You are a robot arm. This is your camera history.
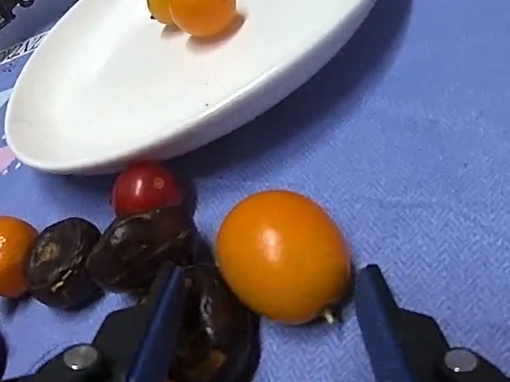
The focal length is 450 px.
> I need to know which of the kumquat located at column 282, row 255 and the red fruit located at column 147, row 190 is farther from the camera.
The red fruit, it's more distant.
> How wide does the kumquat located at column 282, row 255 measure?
I'd say 4.1 cm.
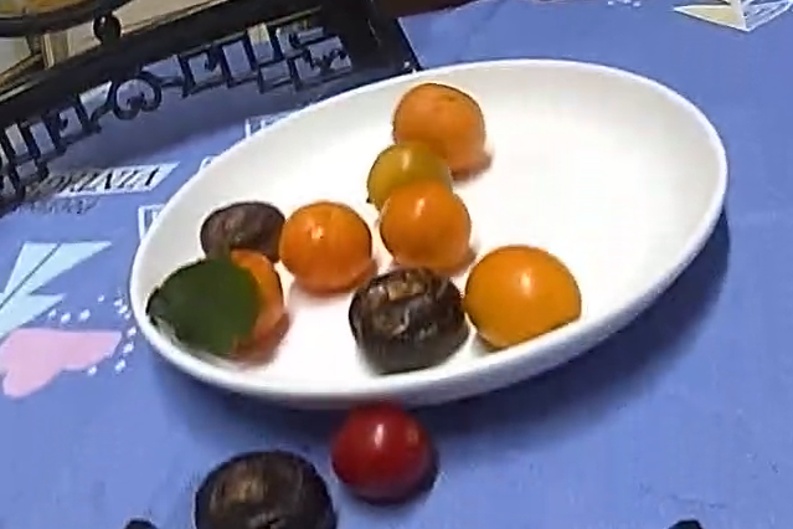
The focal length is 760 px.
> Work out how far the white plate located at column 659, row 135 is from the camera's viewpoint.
The white plate located at column 659, row 135 sits about 32.3 cm away.
